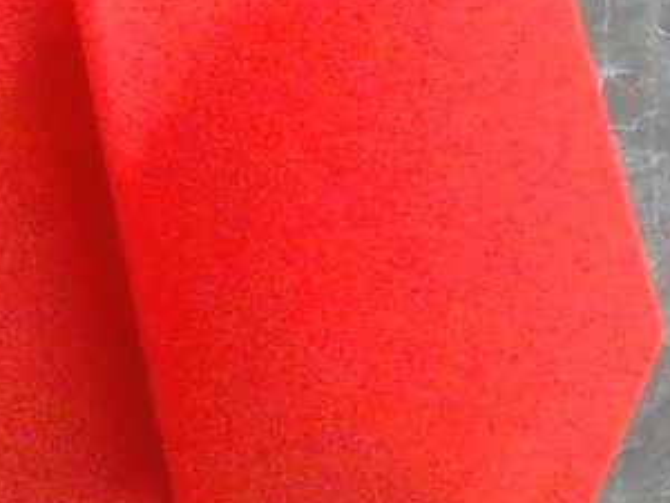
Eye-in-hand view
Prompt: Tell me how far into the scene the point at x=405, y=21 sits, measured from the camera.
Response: 85 mm

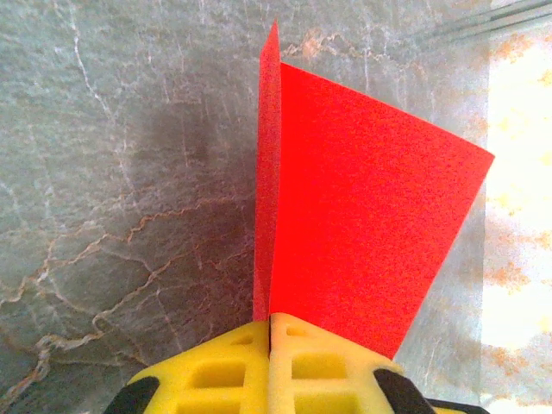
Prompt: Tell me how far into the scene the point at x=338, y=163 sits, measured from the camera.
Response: 110 mm

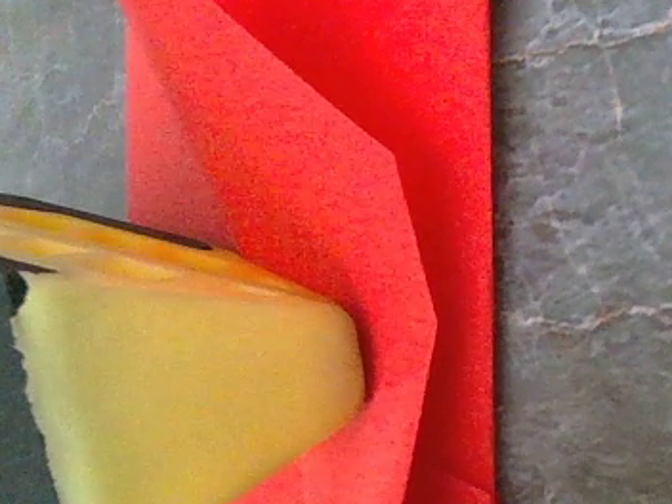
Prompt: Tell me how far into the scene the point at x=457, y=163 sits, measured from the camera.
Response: 90 mm

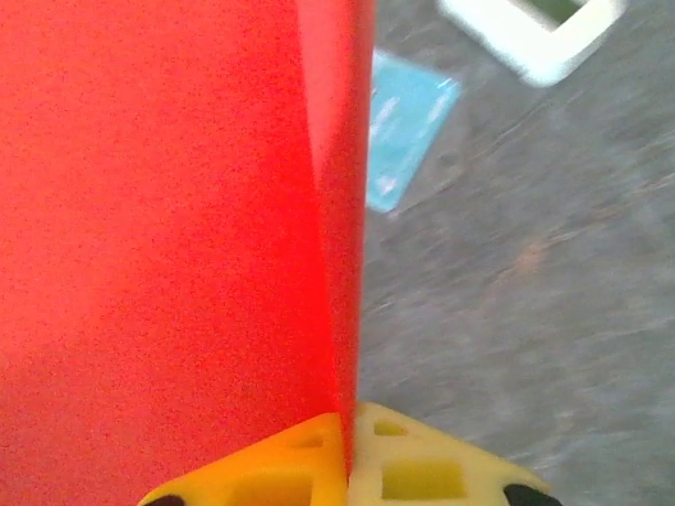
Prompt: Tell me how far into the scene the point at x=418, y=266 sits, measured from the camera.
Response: 239 mm

